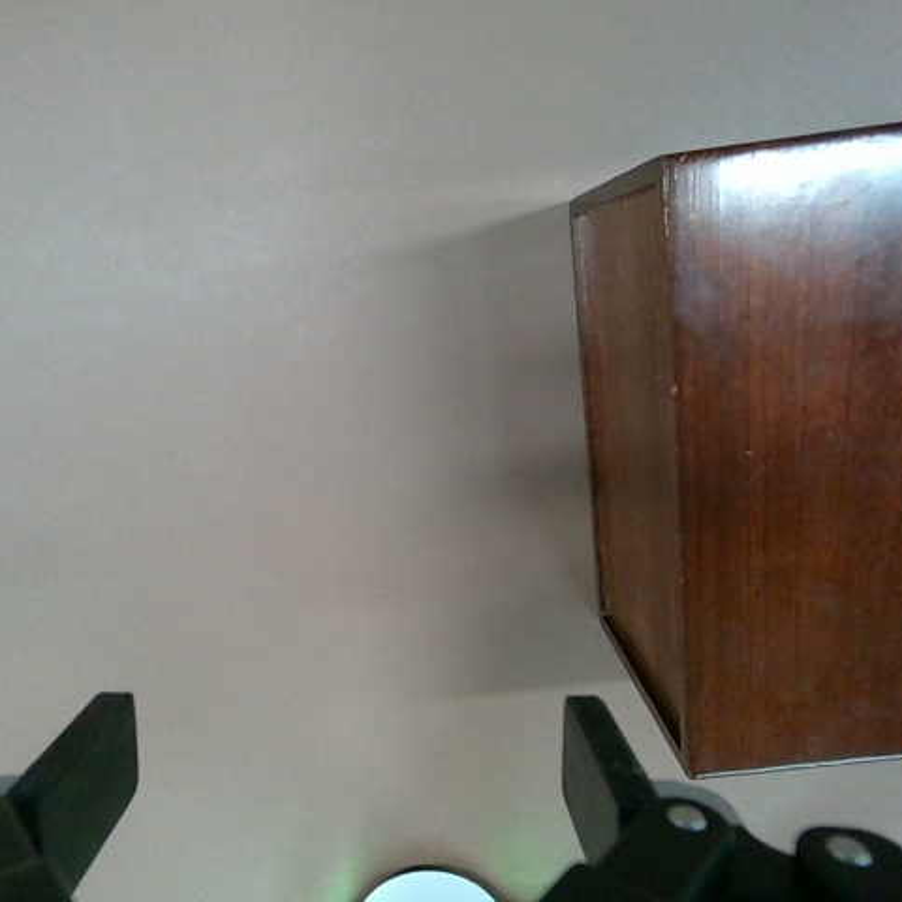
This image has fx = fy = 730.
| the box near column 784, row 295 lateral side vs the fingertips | right |
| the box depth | 357 millimeters |
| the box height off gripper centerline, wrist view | up: 125 millimeters |
